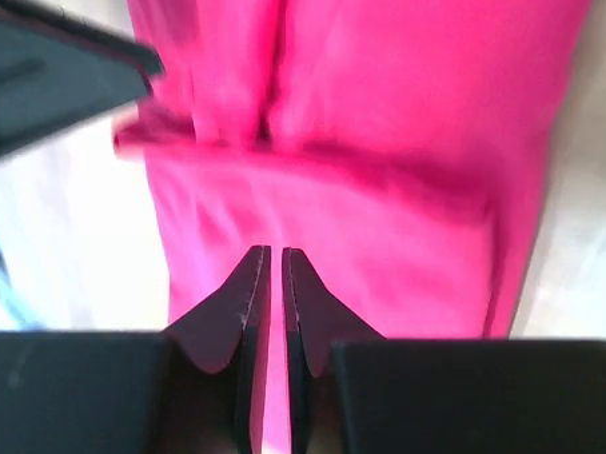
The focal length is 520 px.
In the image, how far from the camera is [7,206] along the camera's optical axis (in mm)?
551

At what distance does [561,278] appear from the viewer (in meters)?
0.164

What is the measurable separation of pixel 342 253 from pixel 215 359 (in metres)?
0.136

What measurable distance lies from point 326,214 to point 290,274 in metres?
0.083

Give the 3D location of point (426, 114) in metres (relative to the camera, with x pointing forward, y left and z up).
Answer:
(0.165, -0.039, 0.036)

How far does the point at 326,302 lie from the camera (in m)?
0.100

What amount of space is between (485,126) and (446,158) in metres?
0.017

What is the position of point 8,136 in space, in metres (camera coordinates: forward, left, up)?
(0.180, 0.105, 0.032)

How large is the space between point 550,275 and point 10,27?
192 millimetres

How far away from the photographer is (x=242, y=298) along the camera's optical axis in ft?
0.333

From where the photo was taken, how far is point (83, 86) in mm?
177

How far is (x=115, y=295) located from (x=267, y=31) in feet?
1.024

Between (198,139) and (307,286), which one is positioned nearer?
(307,286)

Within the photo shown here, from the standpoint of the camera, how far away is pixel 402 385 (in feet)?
0.111

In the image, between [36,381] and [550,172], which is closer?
[36,381]

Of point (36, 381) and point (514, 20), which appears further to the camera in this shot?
point (514, 20)

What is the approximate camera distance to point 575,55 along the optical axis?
134mm

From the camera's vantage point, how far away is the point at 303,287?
0.357 feet

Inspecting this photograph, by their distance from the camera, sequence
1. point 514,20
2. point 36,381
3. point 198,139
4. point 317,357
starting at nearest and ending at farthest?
point 36,381 → point 317,357 → point 514,20 → point 198,139

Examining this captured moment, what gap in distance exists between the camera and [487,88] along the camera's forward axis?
0.487ft

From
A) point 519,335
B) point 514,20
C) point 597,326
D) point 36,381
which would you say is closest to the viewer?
point 36,381

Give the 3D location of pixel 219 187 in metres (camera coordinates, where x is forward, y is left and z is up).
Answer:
(0.226, 0.036, 0.017)

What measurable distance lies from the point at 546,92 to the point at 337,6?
0.072 metres
